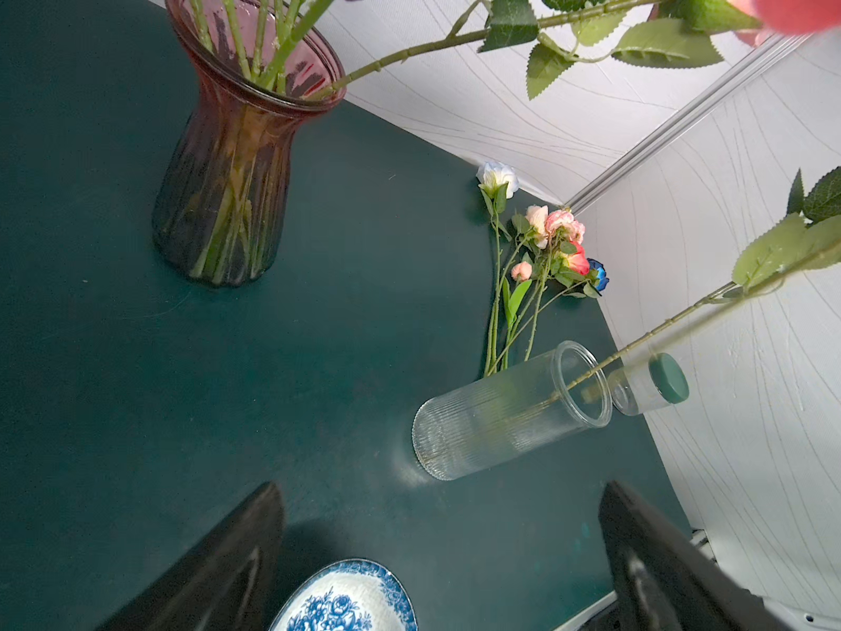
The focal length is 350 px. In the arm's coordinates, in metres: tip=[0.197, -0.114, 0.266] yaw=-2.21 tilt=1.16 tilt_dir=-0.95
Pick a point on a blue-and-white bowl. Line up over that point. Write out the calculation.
Blue-and-white bowl: at (353, 597)
Going straight down, the gripper lands at: (246, 540)
Gap right in the image ≈ 0.083 m
Gap up in the image ≈ -0.035 m
Image right, in the arm's axes = (cos(yaw), sin(yaw)) = (cos(-2.21), sin(-2.21)) = (-0.597, -0.803)
Image up, in the arm's axes = (-sin(yaw), cos(yaw)) = (0.803, -0.597)
Move = gap right · image right + gap up · image up = 0.083 · (-0.597, -0.803) + (-0.035) · (0.803, -0.597) = (-0.078, -0.046) m
New position = tip + move = (0.197, -0.114) + (-0.078, -0.046) = (0.119, -0.160) m
Length of the move = √((-0.078)² + (-0.046)²) = 0.091 m
Already lined up (within 0.02 m)? 0.091 ≥ 0.02, so no
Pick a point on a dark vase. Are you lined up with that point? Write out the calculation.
Dark vase: at (220, 202)
Going straight down, the gripper lands at: (246, 540)
Gap right in the image ≈ -0.094 m
Gap up in the image ≈ 0.205 m
Image right, in the arm's axes = (cos(yaw), sin(yaw)) = (cos(-2.21), sin(-2.21)) = (-0.597, -0.803)
Image up, in the arm's axes = (-sin(yaw), cos(yaw)) = (0.803, -0.597)
Move = gap right · image right + gap up · image up = -0.094 · (-0.597, -0.803) + 0.205 · (0.803, -0.597) = (0.221, -0.047) m
New position = tip + move = (0.197, -0.114) + (0.221, -0.047) = (0.418, -0.161) m
Length of the move = √(0.221² + (-0.047)²) = 0.226 m
Lined up (within 0.02 m)? 0.226 ≥ 0.02, so no
